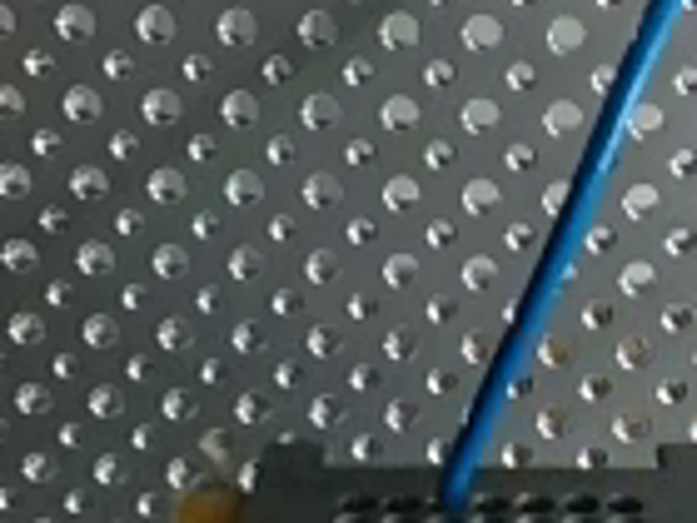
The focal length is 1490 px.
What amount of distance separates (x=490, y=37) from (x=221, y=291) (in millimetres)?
96

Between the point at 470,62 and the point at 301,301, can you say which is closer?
the point at 470,62

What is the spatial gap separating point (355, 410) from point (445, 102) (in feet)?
0.282

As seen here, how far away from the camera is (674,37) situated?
35.3 centimetres

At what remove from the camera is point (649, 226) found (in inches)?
14.45

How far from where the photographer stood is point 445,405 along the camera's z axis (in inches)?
15.37

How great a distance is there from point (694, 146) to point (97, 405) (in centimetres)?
17.2

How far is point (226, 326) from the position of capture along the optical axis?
39.4 centimetres

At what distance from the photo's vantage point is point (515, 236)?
0.378 m

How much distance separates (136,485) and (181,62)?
0.384 ft

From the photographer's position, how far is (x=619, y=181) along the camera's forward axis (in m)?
0.365

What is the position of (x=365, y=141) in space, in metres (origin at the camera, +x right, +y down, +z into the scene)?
(0.004, -0.030, 0.375)

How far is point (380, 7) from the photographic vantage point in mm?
363

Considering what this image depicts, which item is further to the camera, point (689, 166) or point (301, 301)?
point (301, 301)

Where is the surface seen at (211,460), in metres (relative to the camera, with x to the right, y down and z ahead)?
(-0.037, 0.054, 0.407)

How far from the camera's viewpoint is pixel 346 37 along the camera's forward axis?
36.7cm

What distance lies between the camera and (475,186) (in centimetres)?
37.4

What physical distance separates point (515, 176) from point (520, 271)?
0.025 meters

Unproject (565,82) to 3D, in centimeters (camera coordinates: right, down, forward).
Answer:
(5.2, -4.3, 36.0)

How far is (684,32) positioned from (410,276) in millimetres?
92
